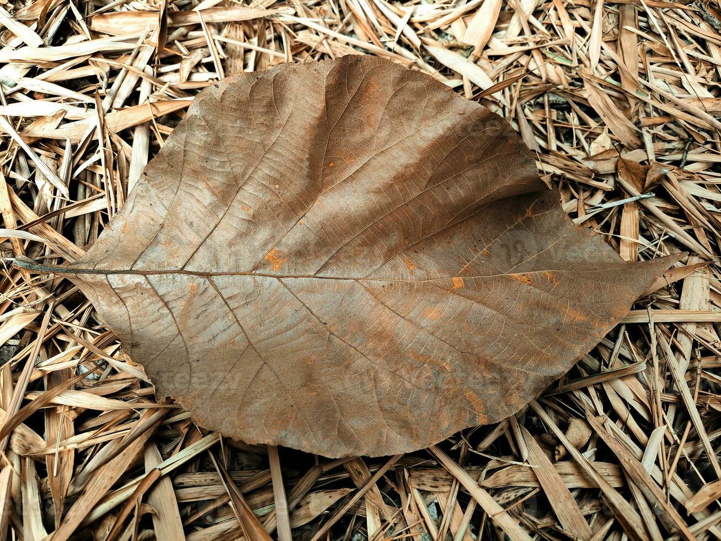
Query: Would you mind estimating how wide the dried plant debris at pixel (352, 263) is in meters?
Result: 0.123 m
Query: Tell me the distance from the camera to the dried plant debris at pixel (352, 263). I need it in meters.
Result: 0.213 m
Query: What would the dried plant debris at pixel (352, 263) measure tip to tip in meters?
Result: 0.195 m
